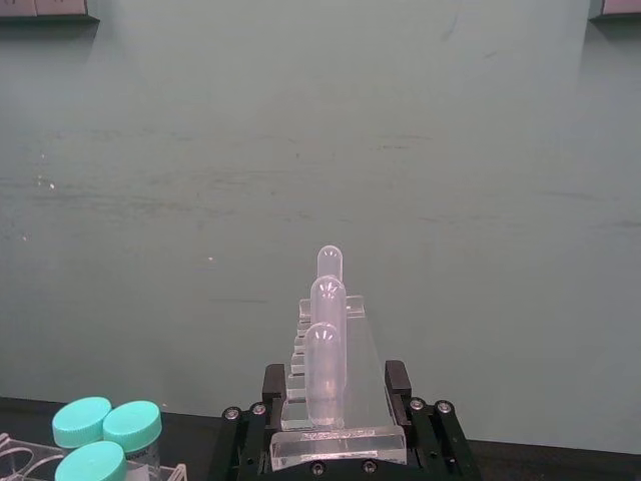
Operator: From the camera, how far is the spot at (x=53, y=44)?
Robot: 703 millimetres
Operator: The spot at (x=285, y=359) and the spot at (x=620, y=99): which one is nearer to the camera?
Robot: the spot at (x=620, y=99)
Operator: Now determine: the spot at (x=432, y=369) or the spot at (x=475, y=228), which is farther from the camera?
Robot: the spot at (x=432, y=369)
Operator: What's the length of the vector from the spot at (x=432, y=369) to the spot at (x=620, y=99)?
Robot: 575 millimetres
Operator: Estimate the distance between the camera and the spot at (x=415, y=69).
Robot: 637 millimetres
